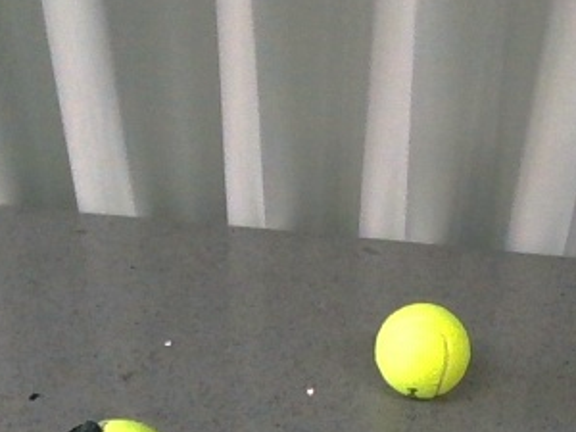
What's the spatial distance between the point at x=62, y=175 and the point at x=492, y=10, in cm? Digits only.
46.5
dist the point at x=446, y=116 to the point at x=14, y=160, in cm? Digits only.
45.7
Give me the range from the camera to the point at x=62, y=175. Measure in cm. Digits only.
83.3
Range to the point at x=14, y=160, in cm? Digits only.
84.2
Estimate the distance from the camera to the point at x=492, y=10. Measure in cm. Digits only.
66.1
the depth at the point at x=225, y=296, in cm? Digits only.
66.7
